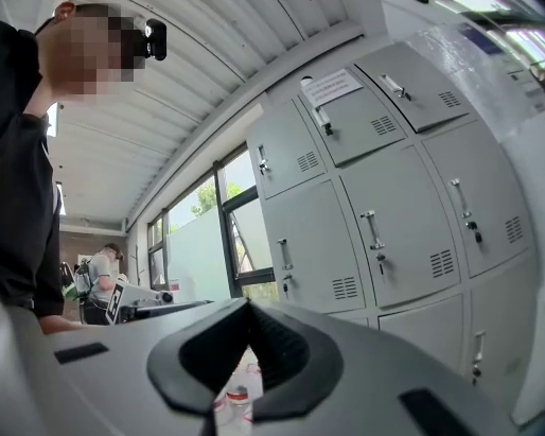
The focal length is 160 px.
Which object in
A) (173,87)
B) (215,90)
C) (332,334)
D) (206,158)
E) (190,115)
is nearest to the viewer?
(332,334)

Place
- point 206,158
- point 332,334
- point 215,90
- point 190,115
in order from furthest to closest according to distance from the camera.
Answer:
point 206,158, point 190,115, point 215,90, point 332,334

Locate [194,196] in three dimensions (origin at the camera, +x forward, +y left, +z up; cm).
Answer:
(230.2, 120.1, 33.7)

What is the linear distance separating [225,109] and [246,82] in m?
0.363

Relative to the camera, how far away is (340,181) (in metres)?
0.509

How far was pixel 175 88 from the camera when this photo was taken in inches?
46.08

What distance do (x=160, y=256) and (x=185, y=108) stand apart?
2694 millimetres

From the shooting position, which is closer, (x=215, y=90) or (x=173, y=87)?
(x=173, y=87)

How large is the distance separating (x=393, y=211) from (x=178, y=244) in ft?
8.936

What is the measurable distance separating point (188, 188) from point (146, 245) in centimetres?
196.4

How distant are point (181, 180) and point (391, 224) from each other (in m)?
2.516

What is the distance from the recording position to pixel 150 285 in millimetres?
2741

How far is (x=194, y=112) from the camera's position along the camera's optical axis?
152.4 cm

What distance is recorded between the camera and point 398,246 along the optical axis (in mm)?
396

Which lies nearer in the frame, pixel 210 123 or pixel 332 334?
pixel 332 334

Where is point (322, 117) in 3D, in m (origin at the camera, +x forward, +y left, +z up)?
(0.548, -0.196, 0.380)

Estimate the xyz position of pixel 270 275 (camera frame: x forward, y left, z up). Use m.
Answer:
(1.437, 0.009, -0.530)

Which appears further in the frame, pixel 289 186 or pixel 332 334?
pixel 289 186

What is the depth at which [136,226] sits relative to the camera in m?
2.918

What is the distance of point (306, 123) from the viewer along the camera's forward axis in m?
0.600

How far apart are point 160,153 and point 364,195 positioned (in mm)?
2463

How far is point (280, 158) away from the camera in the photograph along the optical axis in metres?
0.644

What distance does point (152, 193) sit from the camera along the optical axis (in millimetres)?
2364
